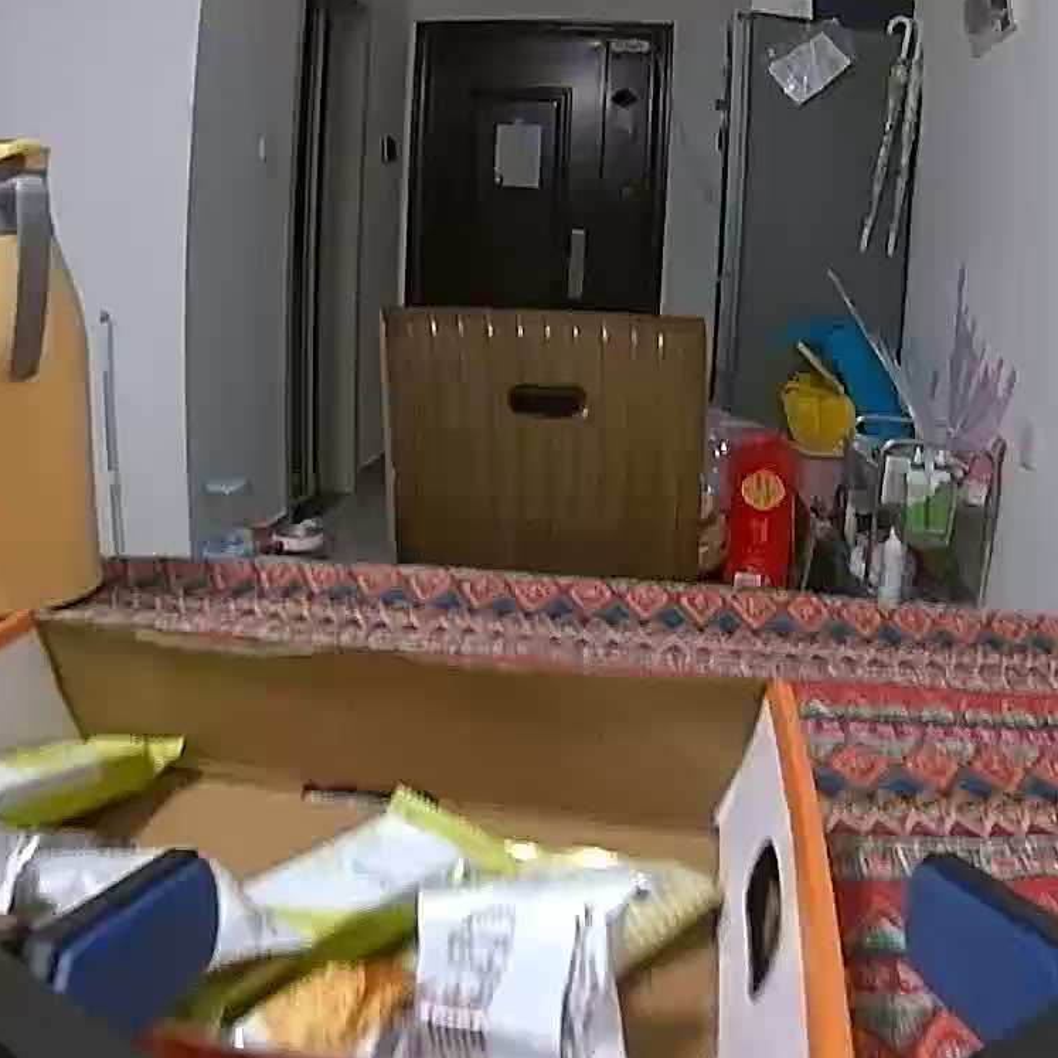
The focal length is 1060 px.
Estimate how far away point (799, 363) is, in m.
2.95
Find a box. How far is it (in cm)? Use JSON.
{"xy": [674, 768], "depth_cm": 40.7}
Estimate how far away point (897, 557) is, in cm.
205.4
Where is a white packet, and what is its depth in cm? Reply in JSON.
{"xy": [517, 960], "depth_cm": 26.5}
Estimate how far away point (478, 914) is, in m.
0.29
